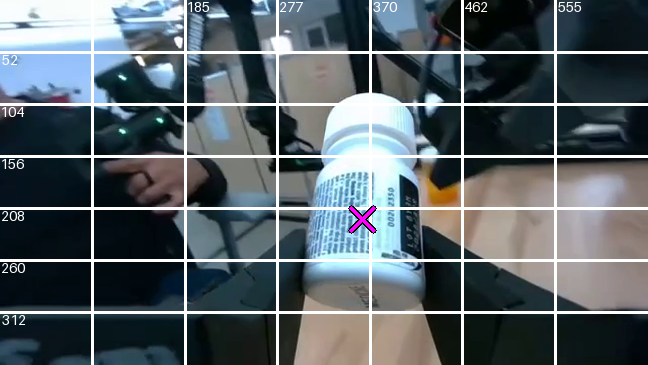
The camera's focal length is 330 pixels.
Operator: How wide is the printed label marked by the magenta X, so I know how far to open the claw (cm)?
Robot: 3.1 cm
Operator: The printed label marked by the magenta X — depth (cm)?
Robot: 8.8 cm
